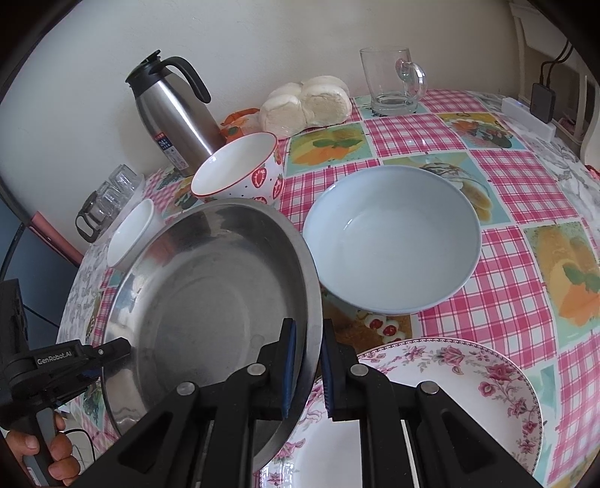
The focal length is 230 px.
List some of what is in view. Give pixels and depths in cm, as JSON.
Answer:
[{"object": "strawberry bowl", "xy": [240, 169], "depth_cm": 28.2}, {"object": "floral plate", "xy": [468, 379], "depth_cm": 10.4}, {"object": "thermos", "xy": [176, 112], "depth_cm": 30.2}, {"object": "blue bowl", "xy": [394, 240], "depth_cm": 15.8}]

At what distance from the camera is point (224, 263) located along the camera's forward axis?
186 millimetres

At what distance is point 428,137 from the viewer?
0.778ft

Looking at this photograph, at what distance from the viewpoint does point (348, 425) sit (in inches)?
4.70

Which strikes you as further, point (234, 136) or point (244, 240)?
point (234, 136)

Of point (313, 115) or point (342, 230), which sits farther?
point (313, 115)

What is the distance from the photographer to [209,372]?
0.143 metres

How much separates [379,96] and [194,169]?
369mm

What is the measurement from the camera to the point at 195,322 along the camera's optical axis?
16.8 centimetres

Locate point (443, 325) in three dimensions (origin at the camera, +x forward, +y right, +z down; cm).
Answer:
(13.7, 9.8, 4.3)

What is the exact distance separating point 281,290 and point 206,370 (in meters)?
0.082

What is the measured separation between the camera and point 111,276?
1.105 ft

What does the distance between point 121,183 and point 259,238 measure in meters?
0.602

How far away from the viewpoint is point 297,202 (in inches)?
9.80

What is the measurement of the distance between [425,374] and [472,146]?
275mm

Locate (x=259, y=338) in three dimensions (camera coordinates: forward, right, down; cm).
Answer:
(14.8, -3.0, 4.9)

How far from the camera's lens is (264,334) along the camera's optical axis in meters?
0.147

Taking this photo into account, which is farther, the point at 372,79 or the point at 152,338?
the point at 372,79
